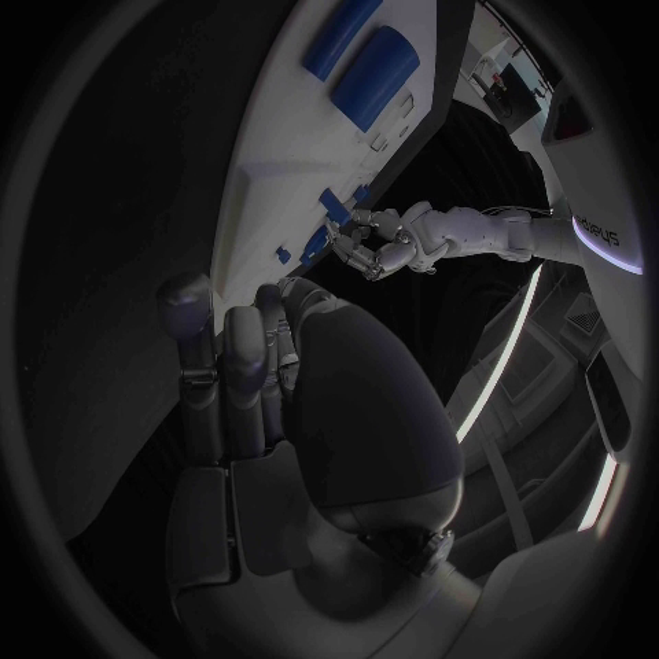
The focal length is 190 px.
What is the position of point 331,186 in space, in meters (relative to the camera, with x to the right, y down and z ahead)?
(0.008, -0.130, 0.187)

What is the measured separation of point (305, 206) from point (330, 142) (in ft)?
0.191

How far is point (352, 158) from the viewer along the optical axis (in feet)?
0.624

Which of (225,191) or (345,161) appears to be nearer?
(225,191)

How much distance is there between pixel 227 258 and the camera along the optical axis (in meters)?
0.123

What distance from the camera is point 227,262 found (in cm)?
12.6

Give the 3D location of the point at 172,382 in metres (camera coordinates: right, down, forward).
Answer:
(-0.208, 0.058, 0.200)

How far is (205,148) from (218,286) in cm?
9.8

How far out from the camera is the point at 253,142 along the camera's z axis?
0.248 ft

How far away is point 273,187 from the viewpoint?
0.348 ft

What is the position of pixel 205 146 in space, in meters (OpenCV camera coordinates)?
(-0.057, -0.070, 0.061)

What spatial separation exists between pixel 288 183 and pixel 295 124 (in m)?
0.035

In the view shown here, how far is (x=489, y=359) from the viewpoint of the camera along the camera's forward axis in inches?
84.32

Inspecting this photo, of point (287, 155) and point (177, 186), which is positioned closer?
point (177, 186)

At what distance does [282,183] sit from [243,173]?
1.26 inches

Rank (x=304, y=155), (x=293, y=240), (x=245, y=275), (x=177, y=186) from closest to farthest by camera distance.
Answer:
(x=177, y=186)
(x=304, y=155)
(x=245, y=275)
(x=293, y=240)

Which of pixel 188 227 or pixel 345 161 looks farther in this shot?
pixel 345 161

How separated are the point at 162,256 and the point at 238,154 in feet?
0.210

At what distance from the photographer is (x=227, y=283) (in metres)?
0.141

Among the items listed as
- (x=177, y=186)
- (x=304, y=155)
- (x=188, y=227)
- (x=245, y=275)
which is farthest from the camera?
(x=245, y=275)

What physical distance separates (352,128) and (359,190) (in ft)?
0.536

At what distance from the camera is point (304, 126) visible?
0.094m

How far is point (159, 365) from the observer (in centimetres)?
14.8
